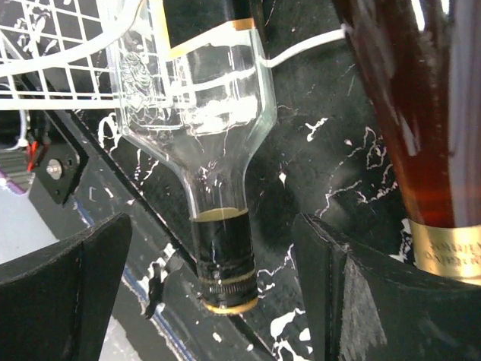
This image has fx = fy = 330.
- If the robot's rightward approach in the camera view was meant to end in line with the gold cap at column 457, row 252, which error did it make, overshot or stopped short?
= stopped short
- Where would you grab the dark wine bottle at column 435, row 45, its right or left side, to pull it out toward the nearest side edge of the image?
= right
